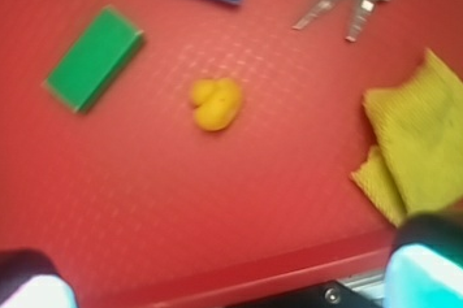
If a gradient fades the image to black at its top edge, which of the green block at x=104, y=48 or the yellow rubber duck would be dimmed more?
[1] the green block
[2] the yellow rubber duck
Answer: [1]
After turning this image 90 degrees to the right, is the green block at x=104, y=48 in the bottom or top half?
[1] top
[2] bottom
Answer: [1]
If a finger tracing straight across the picture must touch the yellow rubber duck before the green block at x=104, y=48, does it start from the right or left?
[1] left
[2] right
Answer: [2]
Does a rightward nudge carry the yellow cloth at x=451, y=135 toward the centre or away from the centre of the image?
[1] away from the centre
[2] toward the centre
Answer: [1]
